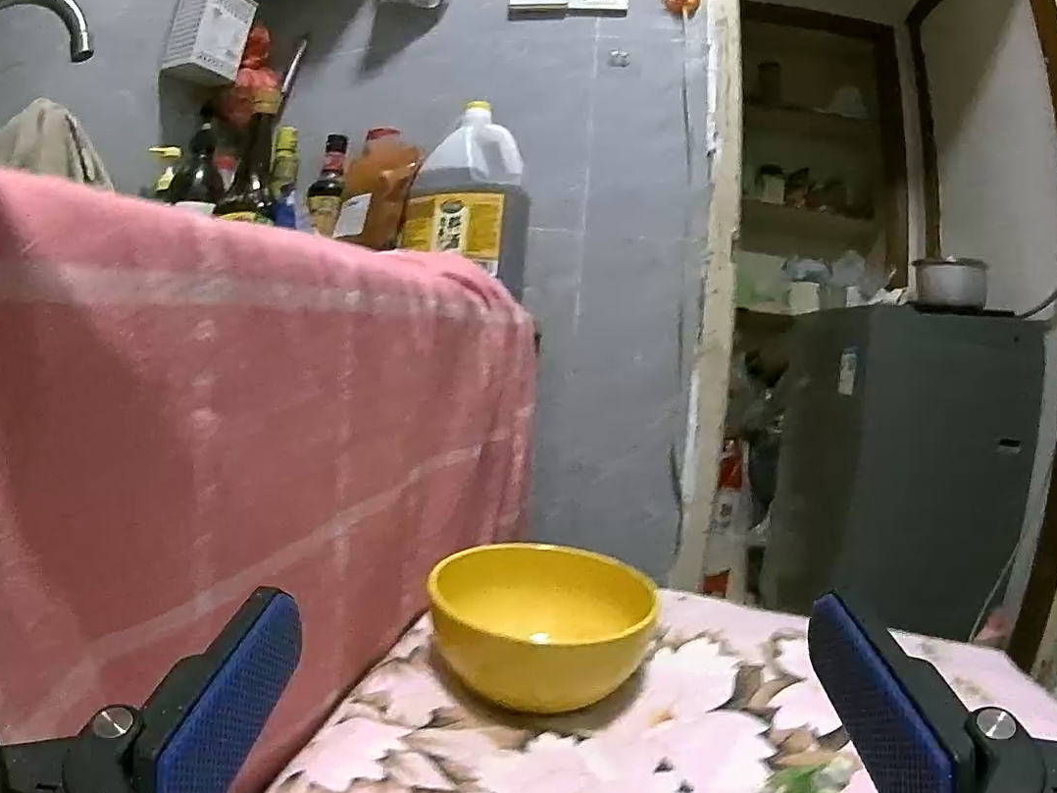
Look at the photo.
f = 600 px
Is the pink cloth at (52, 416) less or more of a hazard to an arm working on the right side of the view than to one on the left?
Less

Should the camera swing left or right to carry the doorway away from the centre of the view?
Left

